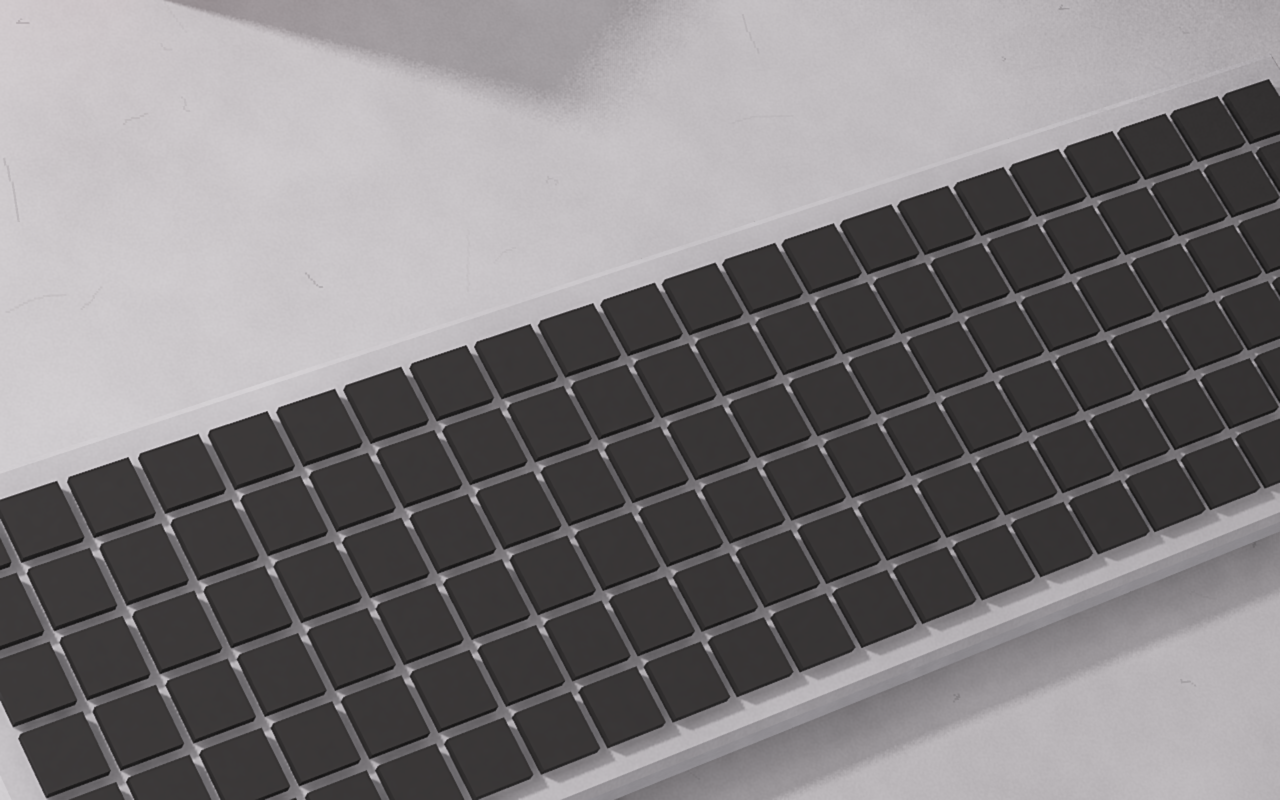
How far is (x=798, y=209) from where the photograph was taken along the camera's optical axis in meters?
1.02

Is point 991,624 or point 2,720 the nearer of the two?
point 2,720

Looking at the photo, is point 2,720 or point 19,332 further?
point 19,332

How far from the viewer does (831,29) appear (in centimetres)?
106.6

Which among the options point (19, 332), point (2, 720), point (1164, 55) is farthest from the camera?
point (1164, 55)

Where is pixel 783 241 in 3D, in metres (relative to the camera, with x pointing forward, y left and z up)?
(1.007, -0.038, 0.042)

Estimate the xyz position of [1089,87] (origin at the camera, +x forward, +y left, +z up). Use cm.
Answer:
(108.4, -12.9, 8.9)

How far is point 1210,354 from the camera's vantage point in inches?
40.56

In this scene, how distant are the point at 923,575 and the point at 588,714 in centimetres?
10.1

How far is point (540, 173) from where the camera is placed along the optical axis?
1014mm

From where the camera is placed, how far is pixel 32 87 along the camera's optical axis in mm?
979

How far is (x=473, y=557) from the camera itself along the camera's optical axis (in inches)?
36.78

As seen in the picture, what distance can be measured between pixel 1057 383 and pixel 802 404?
0.242 feet

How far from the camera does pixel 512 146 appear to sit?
101.5cm

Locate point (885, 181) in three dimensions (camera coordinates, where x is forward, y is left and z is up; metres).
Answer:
(1.030, -0.067, 0.059)

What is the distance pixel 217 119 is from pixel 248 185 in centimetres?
2.1

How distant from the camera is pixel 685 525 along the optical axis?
0.96 metres

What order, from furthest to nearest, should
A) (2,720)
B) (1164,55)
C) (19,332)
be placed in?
(1164,55) > (19,332) > (2,720)

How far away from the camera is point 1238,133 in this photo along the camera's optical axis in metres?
1.07

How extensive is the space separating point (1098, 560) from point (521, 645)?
164 mm

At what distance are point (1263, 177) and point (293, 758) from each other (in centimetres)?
34.2
